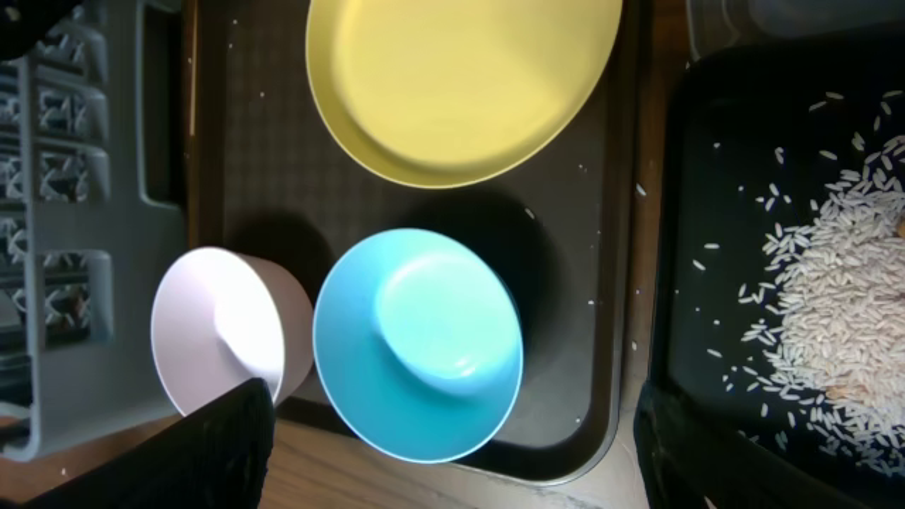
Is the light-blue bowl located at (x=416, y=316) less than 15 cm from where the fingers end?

No.

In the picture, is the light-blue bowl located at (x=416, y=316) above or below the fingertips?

Above.

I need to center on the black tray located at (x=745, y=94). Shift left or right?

right

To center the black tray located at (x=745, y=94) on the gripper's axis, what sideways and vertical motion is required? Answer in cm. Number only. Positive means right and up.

14.0, 5.0

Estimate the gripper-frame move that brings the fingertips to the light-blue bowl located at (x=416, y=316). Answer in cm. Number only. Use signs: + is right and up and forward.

-2.1, -8.0, 16.6

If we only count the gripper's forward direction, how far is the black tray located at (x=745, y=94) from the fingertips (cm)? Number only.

15.6

